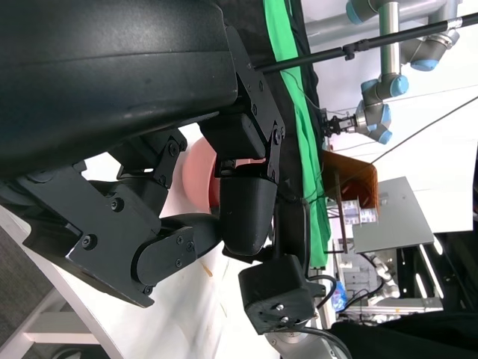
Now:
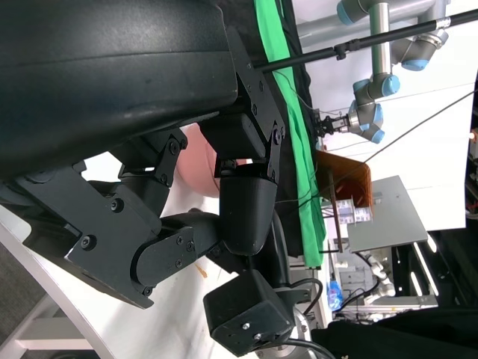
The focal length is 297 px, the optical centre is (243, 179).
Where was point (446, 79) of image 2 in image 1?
[456, 80]
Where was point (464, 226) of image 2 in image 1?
[471, 228]
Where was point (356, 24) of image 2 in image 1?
[366, 23]
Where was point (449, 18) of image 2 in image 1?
[461, 18]
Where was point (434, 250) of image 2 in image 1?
[440, 253]
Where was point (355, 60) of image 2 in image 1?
[363, 60]
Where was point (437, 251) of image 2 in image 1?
[443, 254]
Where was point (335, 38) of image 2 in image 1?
[344, 37]
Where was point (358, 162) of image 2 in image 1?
[364, 163]
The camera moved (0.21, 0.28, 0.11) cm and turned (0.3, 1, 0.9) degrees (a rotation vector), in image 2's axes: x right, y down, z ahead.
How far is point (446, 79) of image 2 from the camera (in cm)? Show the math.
In image 1: (456, 80)
Lens distortion: small
Without the rotation = (456, 80) rotated by (-0.3, -1, -0.9) degrees = (446, 80)
Shift in y = 80 - 79 = 1 px, too small to triangulate
Depth: about 188.0 cm
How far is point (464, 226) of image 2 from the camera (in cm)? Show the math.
In image 1: (471, 228)
Lens distortion: small
Without the rotation = (471, 228) rotated by (-0.3, -1, -0.9) degrees = (464, 225)
Shift in y = 225 - 226 = -1 px, too small to triangulate
Depth: about 233.9 cm
